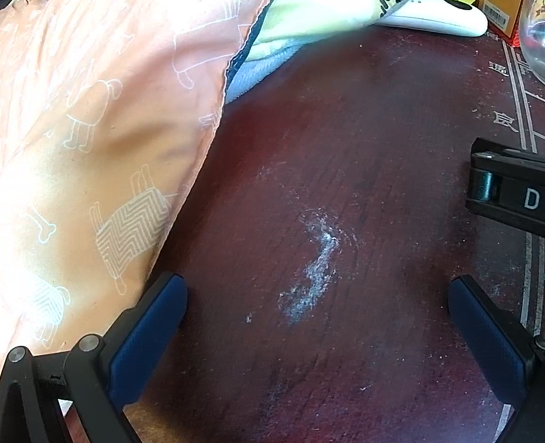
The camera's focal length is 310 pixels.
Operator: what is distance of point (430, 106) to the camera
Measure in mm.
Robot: Roughly 151 mm from the viewpoint.
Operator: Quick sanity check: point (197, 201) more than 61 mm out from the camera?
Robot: Yes.
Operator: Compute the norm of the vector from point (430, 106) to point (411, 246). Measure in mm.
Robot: Around 91 mm.
